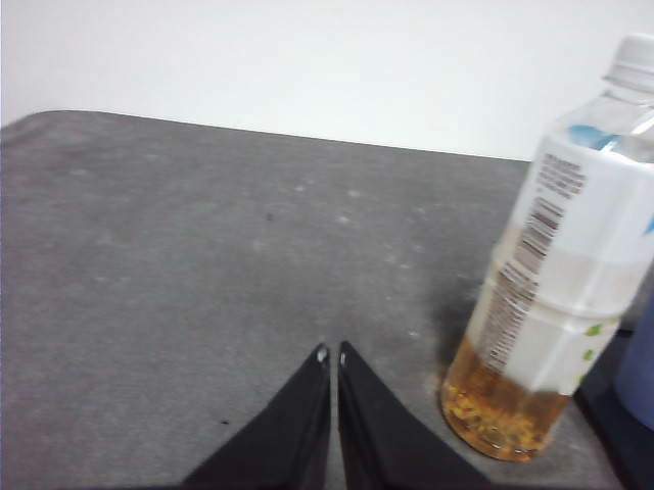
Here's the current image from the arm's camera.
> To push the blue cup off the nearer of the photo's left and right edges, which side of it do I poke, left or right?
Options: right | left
left
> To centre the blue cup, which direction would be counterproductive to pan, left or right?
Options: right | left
left
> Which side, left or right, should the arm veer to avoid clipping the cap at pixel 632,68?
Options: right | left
left
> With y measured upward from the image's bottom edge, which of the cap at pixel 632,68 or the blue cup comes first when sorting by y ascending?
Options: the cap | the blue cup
the blue cup
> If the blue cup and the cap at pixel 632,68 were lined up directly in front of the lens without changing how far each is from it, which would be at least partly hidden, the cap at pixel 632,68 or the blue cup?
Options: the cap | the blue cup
the blue cup
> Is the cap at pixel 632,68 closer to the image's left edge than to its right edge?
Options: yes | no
no
